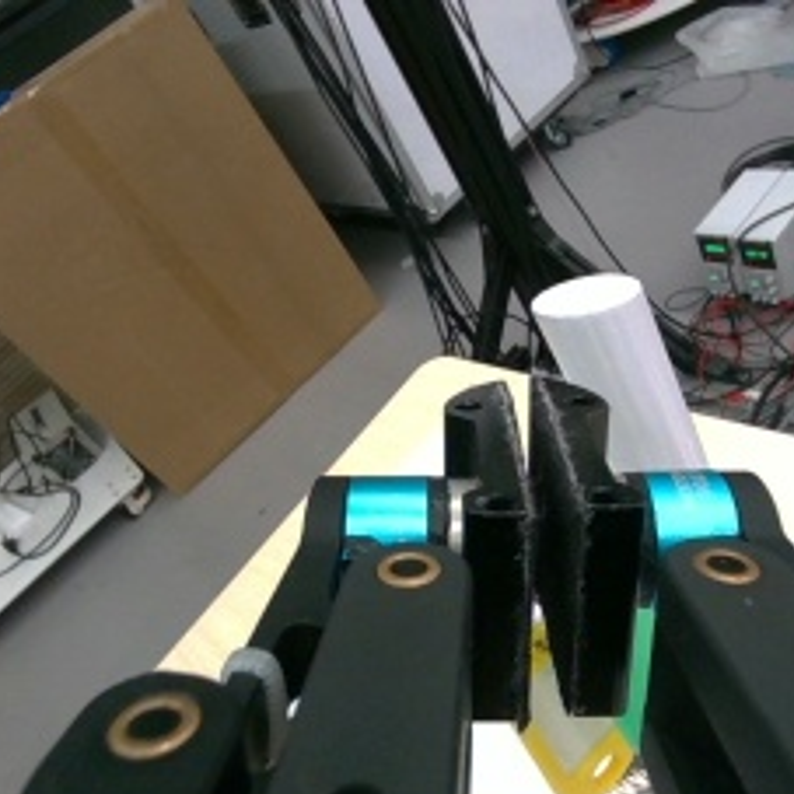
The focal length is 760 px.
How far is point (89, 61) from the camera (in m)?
1.450
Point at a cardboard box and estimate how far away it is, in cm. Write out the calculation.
Pixel: (113, 218)
Endpoints: (19, 94), (251, 426)
Size in the image = √((251 - 19)² + (426 - 94)²) = 405 px
Actual size ≈ 84.5 cm
Depth = focal length · actual size / size in the image = 760 · 84.5 / 405 = 158.6 cm
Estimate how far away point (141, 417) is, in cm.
171.6
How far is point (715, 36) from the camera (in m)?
2.219
